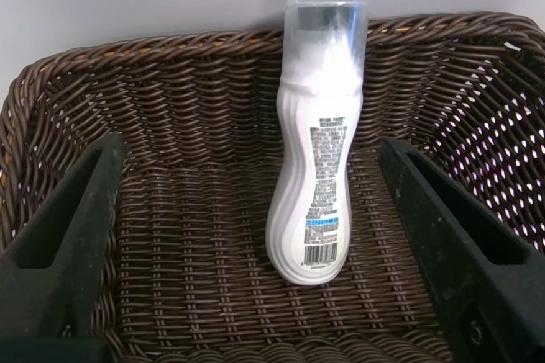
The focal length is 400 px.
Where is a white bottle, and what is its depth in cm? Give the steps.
Pixel: (319, 97)
Endpoints: (283, 137), (350, 143)
Size in pixels = sqrt((350 - 283)**2 + (143 - 137)**2) = 67 px
True size ~ 3.4 cm
Distance from the camera = focal length * true size / size in pixels = 400 * 3.4 / 67 = 20.3 cm
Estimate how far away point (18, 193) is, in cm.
19.1
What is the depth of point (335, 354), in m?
0.22
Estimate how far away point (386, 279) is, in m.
0.26
